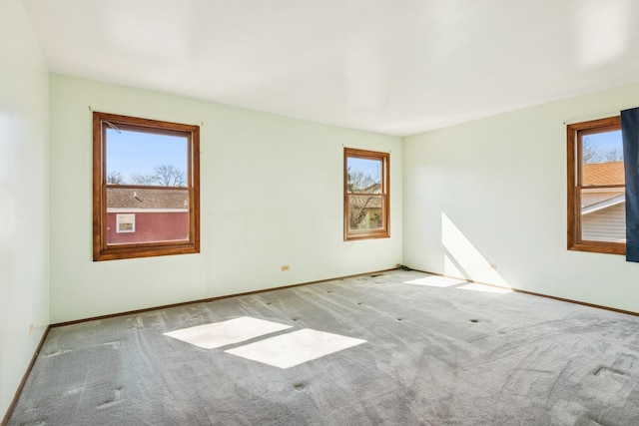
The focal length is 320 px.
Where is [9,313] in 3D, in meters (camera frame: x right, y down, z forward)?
(-1.95, 0.63, 2.04)

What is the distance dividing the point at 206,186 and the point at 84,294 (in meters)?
1.85

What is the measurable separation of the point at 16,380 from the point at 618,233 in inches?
240

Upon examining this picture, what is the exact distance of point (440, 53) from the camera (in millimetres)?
3080

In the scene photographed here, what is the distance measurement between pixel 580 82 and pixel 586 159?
3.50ft

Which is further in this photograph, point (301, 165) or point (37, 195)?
point (301, 165)

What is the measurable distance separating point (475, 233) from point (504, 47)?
323 cm

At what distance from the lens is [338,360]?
8.84ft

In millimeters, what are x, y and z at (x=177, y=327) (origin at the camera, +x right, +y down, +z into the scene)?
(-1512, 1220, 3443)

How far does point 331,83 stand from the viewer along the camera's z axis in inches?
150

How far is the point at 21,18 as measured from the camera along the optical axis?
2.35 meters

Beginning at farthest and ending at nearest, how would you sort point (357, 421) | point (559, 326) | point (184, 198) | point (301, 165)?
point (301, 165) → point (184, 198) → point (559, 326) → point (357, 421)

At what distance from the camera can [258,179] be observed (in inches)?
191

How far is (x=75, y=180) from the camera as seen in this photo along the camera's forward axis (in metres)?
3.59

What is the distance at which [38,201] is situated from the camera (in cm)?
297

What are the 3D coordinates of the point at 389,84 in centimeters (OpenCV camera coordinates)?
(83, -153, 384)

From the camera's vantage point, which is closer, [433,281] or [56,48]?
[56,48]

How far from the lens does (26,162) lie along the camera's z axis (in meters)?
2.53

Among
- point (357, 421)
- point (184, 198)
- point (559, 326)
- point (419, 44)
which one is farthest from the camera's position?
point (184, 198)

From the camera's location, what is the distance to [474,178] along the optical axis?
17.9 ft

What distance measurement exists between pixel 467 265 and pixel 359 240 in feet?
6.21

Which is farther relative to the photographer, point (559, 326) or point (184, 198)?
point (184, 198)

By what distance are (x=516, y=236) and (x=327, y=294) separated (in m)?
2.98
